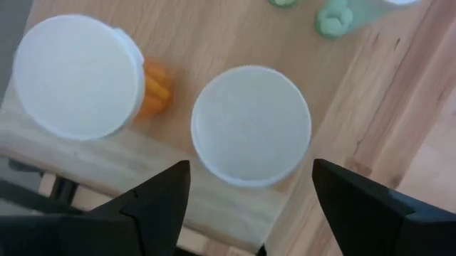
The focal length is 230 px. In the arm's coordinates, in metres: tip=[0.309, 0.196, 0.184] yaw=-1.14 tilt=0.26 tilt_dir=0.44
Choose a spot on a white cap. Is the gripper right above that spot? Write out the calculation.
White cap: pixel (78, 73)
Where the gripper would land: (251, 170)
Error right in the image ≈ -0.066 m
Error up in the image ≈ 0.043 m
Image right, in the arm's axes = (cos(yaw), sin(yaw)) = (cos(-1.14), sin(-1.14)) = (0.418, -0.909)
Image up, in the arm's axes = (-sin(yaw), cos(yaw)) = (0.909, 0.418)
Move = error right × image right + error up × image up = -0.066 × (0.418, -0.909) + 0.043 × (0.909, 0.418) = (0.011, 0.078) m
Target = tip + move = (0.309, 0.196) + (0.011, 0.078) = (0.320, 0.274) m
Length of the move = √(0.011² + 0.078²) = 0.079 m
Lined up (within 0.02 m)? 0.079 ≥ 0.02, so no
